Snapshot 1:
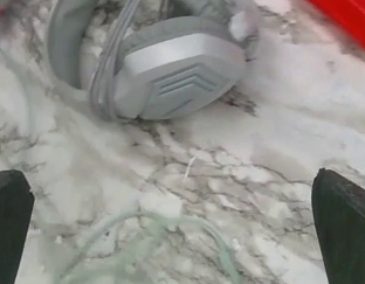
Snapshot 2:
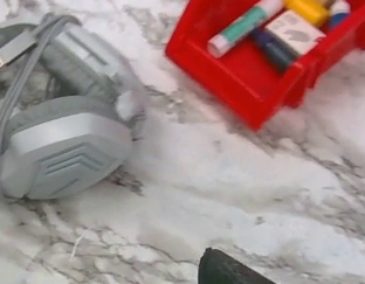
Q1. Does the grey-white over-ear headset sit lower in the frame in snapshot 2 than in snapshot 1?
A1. Yes

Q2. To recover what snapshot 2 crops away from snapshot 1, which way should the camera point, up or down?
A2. Down

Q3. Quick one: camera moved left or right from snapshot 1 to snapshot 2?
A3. Right

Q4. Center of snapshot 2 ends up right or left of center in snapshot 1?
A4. Right

